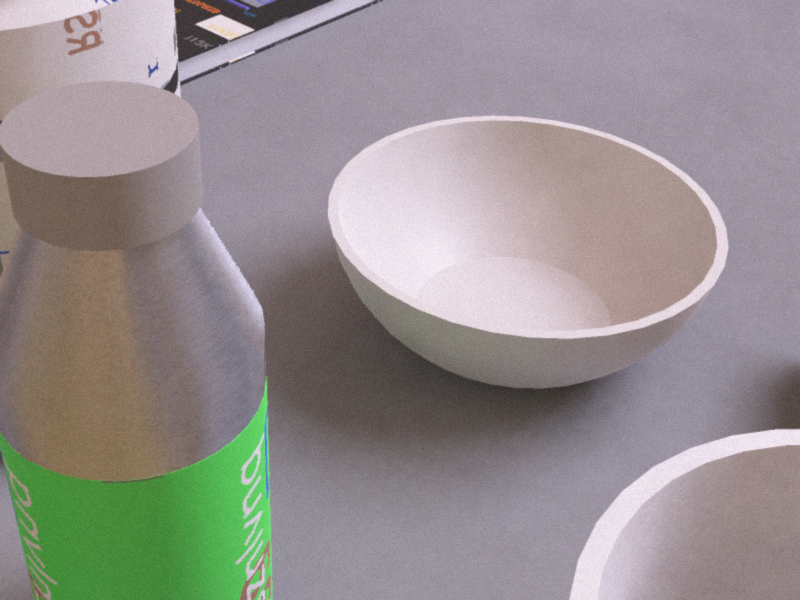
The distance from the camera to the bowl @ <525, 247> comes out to 15 inches.
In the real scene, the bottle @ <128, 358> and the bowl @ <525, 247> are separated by 8 inches, point to point.
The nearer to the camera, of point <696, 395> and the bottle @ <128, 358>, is the bottle @ <128, 358>.
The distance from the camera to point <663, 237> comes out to 14 inches.
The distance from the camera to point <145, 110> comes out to 7 inches.
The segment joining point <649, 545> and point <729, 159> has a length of 13 inches.
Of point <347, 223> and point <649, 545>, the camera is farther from point <347, 223>.
